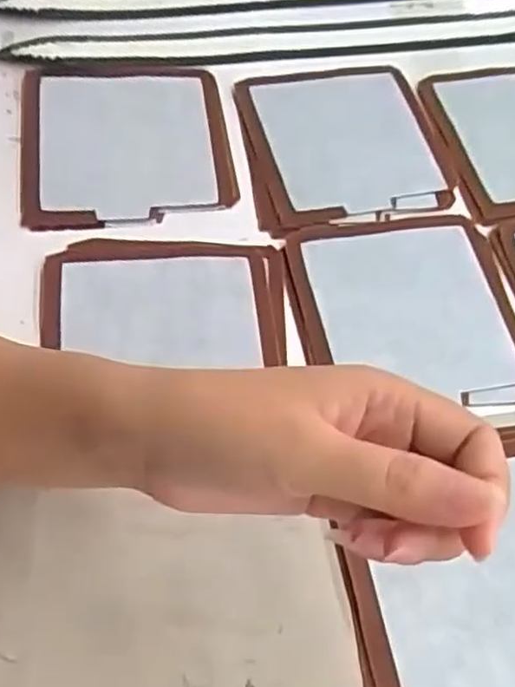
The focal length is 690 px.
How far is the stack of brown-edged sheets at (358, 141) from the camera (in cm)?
46.3
